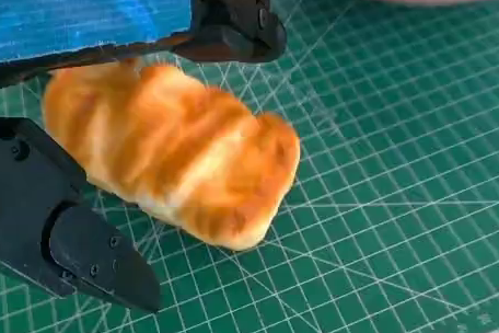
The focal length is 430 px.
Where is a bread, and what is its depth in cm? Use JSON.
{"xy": [174, 151], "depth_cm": 15.8}
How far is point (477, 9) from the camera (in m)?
0.23
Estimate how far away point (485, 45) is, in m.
0.22
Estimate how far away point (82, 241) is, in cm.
8.9
